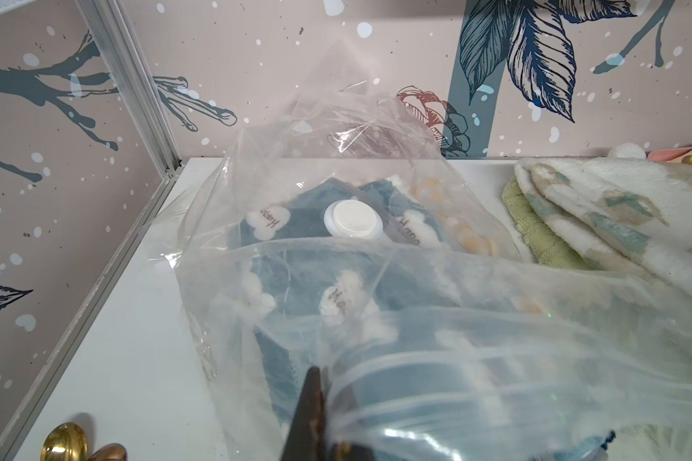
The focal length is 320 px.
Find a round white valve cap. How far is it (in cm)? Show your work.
Location: (351, 219)
Opposite edges: (324, 216), (381, 221)
Apparent size = sqrt((381 - 324)**2 + (221 - 216)**2) = 57 px
Actual size ~ 6.5 cm
Distance = focal length * actual size / apparent size = 320 * 6.5 / 57 = 36.5 cm
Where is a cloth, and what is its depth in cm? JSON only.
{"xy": [647, 219], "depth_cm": 38.4}
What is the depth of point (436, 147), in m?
0.630
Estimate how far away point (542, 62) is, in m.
0.533
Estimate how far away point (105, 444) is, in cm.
31.9
